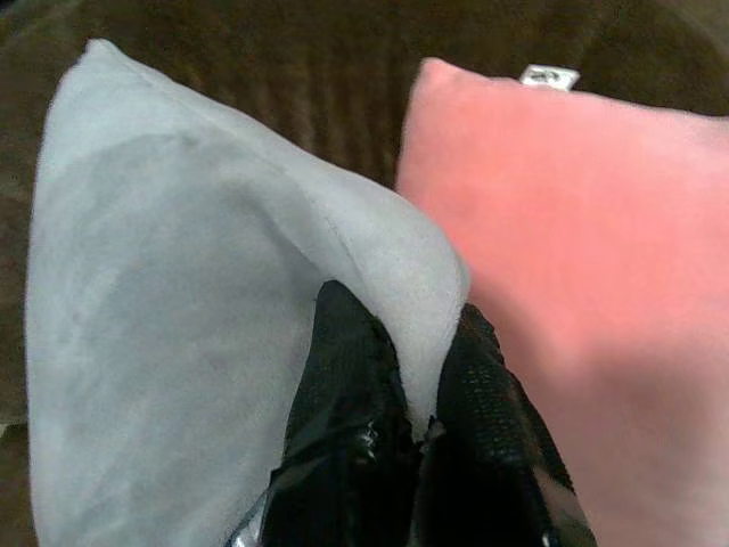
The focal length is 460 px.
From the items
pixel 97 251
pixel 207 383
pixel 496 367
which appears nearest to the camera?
pixel 496 367

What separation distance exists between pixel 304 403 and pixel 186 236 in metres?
0.062

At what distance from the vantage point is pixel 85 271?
0.123 meters

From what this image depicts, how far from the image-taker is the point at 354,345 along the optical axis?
0.219ft

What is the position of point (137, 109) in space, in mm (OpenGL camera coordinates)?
(-68, 48, -137)

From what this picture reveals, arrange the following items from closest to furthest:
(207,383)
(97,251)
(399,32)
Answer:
(207,383) < (97,251) < (399,32)

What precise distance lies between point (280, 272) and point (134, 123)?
2.90 inches

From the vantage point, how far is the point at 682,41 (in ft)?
0.964

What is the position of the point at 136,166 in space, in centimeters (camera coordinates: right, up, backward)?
(-6.2, 2.8, -12.4)

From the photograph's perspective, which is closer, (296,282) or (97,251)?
(296,282)

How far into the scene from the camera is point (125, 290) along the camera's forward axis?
0.110 metres

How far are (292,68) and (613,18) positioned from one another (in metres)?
0.248

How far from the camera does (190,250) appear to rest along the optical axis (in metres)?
0.107

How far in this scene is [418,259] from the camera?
7.6 centimetres

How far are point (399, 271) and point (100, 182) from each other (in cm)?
10.4

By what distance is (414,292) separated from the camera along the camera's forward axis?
2.84 inches

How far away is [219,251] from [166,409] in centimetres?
3.5

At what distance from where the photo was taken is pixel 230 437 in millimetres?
88

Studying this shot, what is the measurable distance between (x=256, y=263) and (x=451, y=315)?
0.158 ft

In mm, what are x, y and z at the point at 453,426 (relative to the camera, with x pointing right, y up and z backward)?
(12, -21, -61)

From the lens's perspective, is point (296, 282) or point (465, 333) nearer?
point (465, 333)

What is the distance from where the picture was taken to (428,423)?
64mm
